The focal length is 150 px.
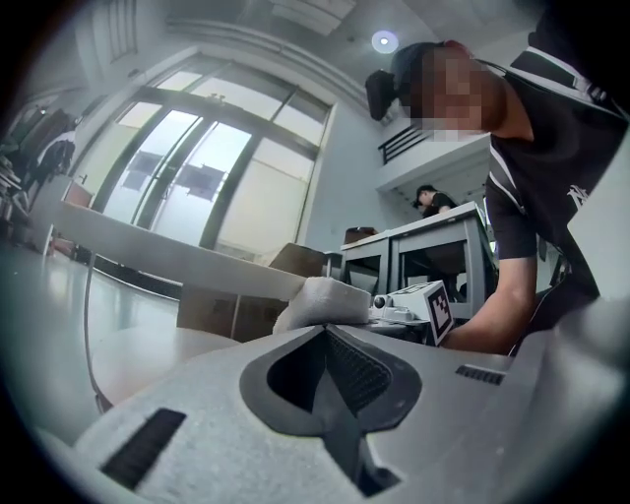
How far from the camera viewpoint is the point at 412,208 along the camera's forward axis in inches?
123.37

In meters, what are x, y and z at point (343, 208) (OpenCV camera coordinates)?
(0.332, -0.628, 2.090)

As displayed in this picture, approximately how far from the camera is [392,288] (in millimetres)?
633

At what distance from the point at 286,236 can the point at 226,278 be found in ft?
6.027

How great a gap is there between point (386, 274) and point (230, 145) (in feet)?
7.884

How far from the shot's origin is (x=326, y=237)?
1.881m

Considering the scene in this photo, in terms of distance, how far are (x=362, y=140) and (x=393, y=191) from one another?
1.270 m

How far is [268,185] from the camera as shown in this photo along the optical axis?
1.864m

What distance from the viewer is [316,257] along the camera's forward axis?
0.946m

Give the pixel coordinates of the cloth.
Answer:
[319, 301]

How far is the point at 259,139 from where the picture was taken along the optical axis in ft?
6.071

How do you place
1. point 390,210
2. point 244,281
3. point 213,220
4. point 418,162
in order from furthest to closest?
point 390,210, point 418,162, point 213,220, point 244,281

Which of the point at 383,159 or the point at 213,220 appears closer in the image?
the point at 213,220

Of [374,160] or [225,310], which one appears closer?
[225,310]

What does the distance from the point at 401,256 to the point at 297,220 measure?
1586 millimetres

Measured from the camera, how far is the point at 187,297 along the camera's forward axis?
0.520 m

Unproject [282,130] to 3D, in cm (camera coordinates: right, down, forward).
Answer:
(-62.1, -198.2, 200.0)

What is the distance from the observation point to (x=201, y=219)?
4.545 feet
